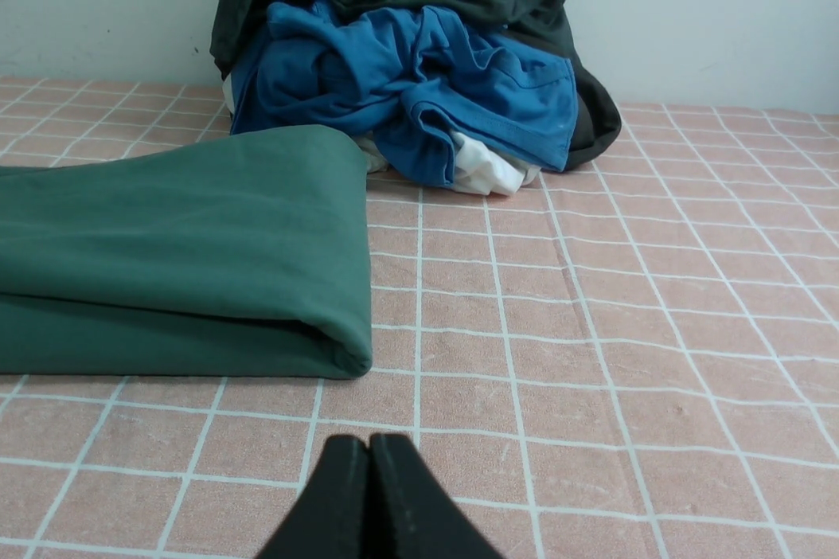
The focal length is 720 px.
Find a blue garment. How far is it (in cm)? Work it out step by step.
Pixel: (409, 78)
Edge pixels: (249, 46), (571, 133)
Span in pixels = sqrt((571 - 249)^2 + (133 - 46)^2) = 334 px
Real span ≈ 25.3 cm
Depth = focal length * real span / span in pixels = 720 * 25.3 / 334 = 54.5 cm
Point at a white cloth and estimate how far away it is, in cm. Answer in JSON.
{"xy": [490, 172], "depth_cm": 52.4}
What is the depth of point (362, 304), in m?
0.37
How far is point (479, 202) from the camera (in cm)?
53.6
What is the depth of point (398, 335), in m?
0.39
